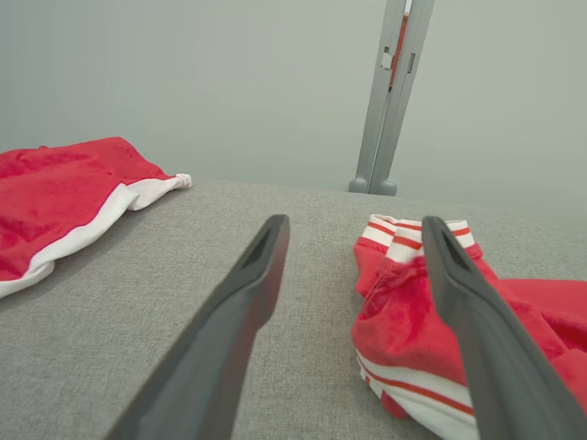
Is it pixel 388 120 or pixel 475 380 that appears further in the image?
pixel 388 120

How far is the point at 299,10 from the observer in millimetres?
543

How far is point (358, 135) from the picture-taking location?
65.8 centimetres

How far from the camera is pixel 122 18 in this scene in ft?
1.89

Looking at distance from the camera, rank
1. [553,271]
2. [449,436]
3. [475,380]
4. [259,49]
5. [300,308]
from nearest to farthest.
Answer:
[475,380] < [449,436] < [300,308] < [553,271] < [259,49]

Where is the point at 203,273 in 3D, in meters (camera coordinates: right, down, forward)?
(-0.067, 0.041, 0.269)

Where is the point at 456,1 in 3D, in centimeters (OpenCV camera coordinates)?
(27.4, -37.1, 50.8)

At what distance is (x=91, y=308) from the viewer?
0.795 ft

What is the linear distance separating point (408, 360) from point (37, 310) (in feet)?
0.78

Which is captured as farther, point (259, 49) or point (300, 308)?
point (259, 49)

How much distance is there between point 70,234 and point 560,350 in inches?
12.77

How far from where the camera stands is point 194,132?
2.237 feet

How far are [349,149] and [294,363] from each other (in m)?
0.54

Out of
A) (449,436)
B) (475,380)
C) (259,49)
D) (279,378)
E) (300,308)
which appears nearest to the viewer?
(475,380)

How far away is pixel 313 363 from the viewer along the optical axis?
21.0 cm

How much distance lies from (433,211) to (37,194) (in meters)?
0.38

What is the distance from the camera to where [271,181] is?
728 millimetres

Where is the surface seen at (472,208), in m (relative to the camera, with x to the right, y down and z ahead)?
(0.231, -0.015, 0.400)

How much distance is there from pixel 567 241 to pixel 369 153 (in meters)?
0.41

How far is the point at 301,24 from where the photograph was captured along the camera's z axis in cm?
55.5

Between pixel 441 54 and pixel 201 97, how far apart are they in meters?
0.45

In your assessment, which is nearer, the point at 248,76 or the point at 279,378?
the point at 279,378

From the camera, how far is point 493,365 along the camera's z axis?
0.06 metres
